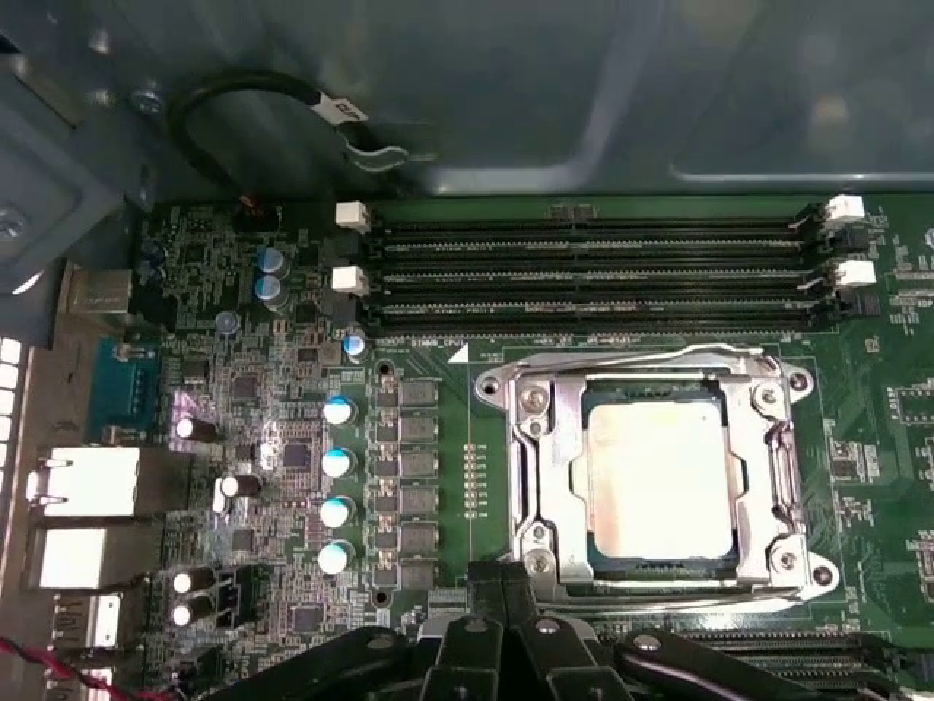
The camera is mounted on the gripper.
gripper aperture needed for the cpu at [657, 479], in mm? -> 40
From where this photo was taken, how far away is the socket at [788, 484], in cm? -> 16.5
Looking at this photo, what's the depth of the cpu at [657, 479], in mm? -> 163
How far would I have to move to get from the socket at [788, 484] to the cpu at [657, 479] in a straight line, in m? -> 0.039
